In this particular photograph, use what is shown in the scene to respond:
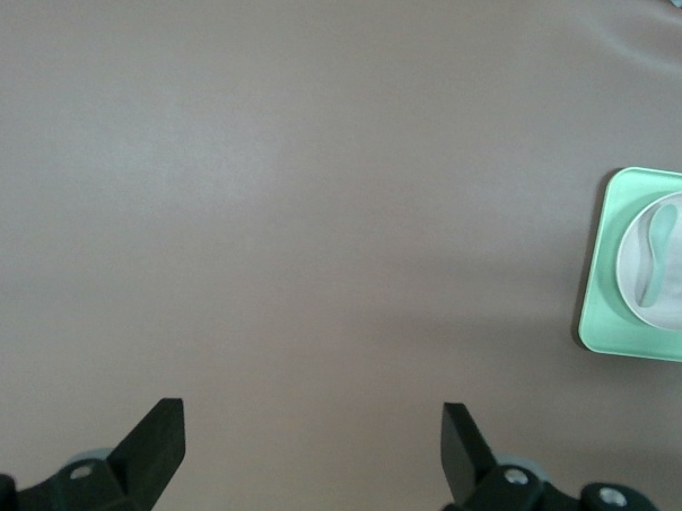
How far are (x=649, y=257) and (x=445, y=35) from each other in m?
0.417

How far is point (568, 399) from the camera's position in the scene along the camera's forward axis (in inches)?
25.29

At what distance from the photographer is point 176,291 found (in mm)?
605

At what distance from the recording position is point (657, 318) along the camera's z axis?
0.620m

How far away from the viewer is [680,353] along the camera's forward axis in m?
0.636

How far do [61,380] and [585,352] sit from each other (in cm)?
75.6

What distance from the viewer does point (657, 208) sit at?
0.596 metres

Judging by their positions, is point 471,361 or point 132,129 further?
point 471,361

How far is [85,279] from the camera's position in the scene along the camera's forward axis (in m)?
0.599

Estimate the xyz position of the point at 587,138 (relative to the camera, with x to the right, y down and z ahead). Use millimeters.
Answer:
(342, -163, 605)

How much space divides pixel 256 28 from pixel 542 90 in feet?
1.287

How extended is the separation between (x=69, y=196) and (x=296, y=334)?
1.180 feet

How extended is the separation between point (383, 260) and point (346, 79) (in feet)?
0.813

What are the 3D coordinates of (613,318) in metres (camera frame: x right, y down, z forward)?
(0.394, 0.091, 0.626)

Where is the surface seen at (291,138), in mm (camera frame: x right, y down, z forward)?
(-66, -158, 590)

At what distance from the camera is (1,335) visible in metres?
0.603

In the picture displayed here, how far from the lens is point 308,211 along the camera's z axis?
0.600 meters

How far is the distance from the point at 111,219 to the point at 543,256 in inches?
23.73

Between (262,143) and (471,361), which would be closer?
(262,143)

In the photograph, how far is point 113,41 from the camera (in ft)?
1.867
